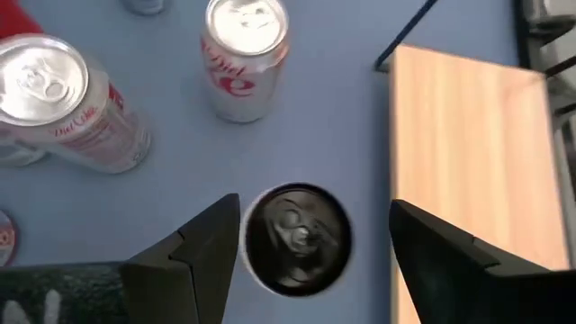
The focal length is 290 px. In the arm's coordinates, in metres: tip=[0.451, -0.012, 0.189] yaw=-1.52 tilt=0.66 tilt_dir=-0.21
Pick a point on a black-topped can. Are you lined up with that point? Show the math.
Black-topped can: pixel (294, 228)
Spot straight below the gripper: (295, 222)
Error right in the image ≈ 0.000 m
Error up in the image ≈ -0.003 m
Image right, in the arm's axes = (cos(yaw), sin(yaw)) = (cos(-1.52), sin(-1.52)) = (0.051, -0.999)
Image up, in the arm's axes = (-sin(yaw), cos(yaw)) = (0.999, 0.051)
Move = error right × image right + error up × image up = 0.000 × (0.051, -0.999) + (-0.003) × (0.999, 0.051) = (-0.003, 0.000) m
New position = tip + move = (0.451, -0.012) + (-0.003, 0.000) = (0.448, -0.012) m
Distance to move = √((-0.003)² + 0.000²) = 0.003 m
Lined up (within 0.02 m)? 0.003 < 0.02, so yes
